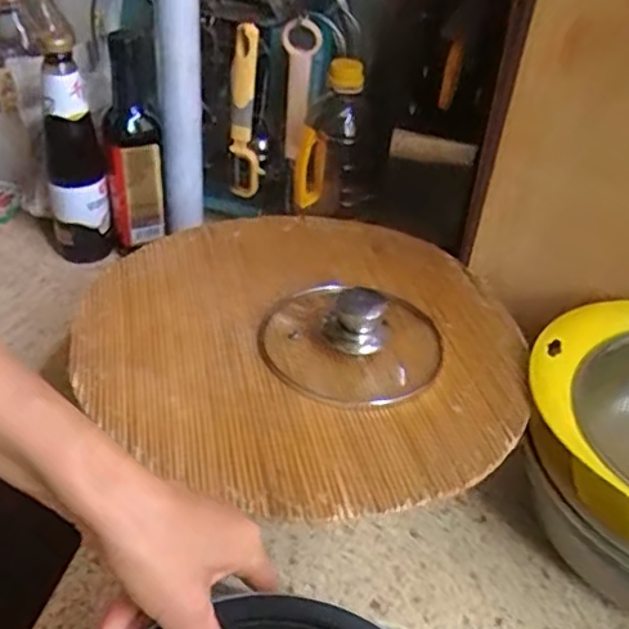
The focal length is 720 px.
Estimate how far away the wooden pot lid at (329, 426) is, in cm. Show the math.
Opposite edges: (69, 366), (526, 366)
Physical size ≈ 36.4 cm
Size in the image = 526 - 69 = 457 px
Distance = focal length · physical size / size in the image = 720 · 36.4 / 457 = 57.3 cm
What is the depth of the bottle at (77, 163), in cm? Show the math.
Opposite edges: (59, 36), (82, 263)
Physical size ≈ 25.0 cm
Size in the image = √((82 - 59)² + (263 - 36)²) = 228 px
Distance = focal length · physical size / size in the image = 720 · 25.0 / 228 = 78.9 cm
